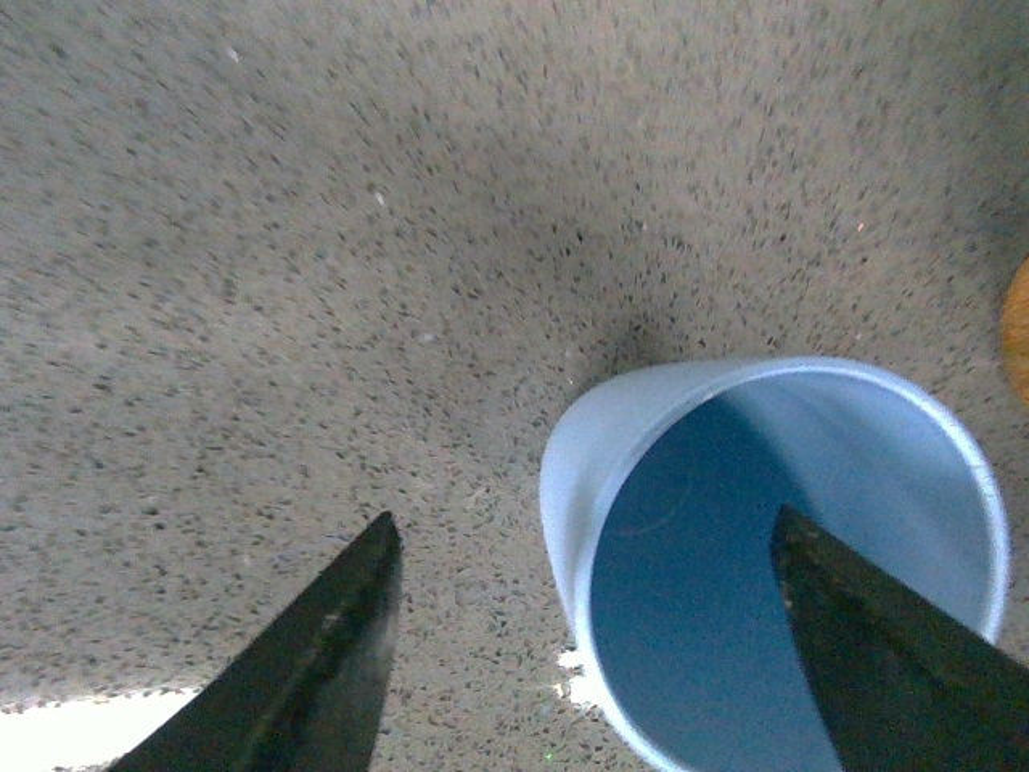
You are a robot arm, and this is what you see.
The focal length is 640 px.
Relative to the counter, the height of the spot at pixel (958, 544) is 104 millimeters.
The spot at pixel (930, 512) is 99 millimeters above the counter.
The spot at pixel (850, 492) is 78 millimeters above the counter.
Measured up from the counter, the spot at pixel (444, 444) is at 0 millimeters.
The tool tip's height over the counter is 107 millimeters.
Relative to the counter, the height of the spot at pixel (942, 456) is 106 millimeters.
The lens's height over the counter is 206 millimeters.
